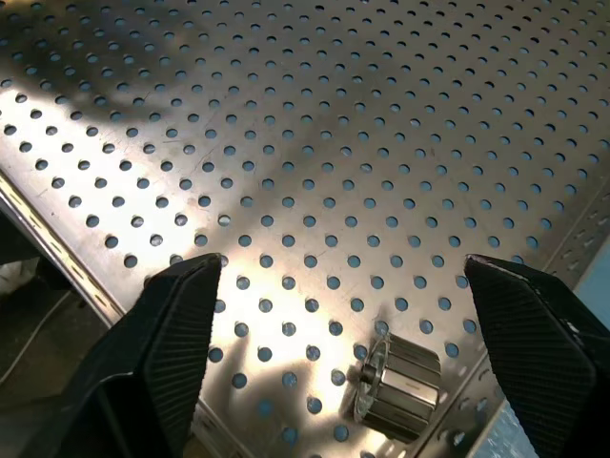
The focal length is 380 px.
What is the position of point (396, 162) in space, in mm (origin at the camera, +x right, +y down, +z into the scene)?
(53, -38, 205)

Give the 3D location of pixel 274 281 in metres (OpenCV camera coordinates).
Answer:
(-0.013, 0.023, 0.175)

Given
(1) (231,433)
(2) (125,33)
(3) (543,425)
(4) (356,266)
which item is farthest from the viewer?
(2) (125,33)

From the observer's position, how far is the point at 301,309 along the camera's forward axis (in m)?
0.172

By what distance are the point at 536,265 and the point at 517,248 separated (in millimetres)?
12

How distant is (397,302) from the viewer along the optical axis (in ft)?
0.584

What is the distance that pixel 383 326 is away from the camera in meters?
0.172

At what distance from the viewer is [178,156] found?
19.5 cm

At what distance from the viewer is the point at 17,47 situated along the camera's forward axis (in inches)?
8.49

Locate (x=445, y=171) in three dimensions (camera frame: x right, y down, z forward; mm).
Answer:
(81, -34, 206)

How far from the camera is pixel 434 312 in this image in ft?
0.575

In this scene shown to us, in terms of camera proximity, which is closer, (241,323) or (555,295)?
(555,295)

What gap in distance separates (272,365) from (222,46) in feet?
0.613

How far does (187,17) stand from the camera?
0.765 ft

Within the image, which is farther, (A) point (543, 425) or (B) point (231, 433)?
(B) point (231, 433)

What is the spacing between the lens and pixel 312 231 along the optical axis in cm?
18.6

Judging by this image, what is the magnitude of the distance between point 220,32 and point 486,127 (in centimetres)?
17.2

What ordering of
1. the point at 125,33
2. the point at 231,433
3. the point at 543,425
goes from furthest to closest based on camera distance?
the point at 125,33, the point at 231,433, the point at 543,425

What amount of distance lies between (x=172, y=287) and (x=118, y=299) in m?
0.104

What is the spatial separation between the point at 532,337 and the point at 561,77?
239 mm

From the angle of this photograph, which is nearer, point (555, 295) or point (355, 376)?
point (555, 295)

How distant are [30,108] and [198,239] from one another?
0.123 meters

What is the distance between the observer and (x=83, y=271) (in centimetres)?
16.7
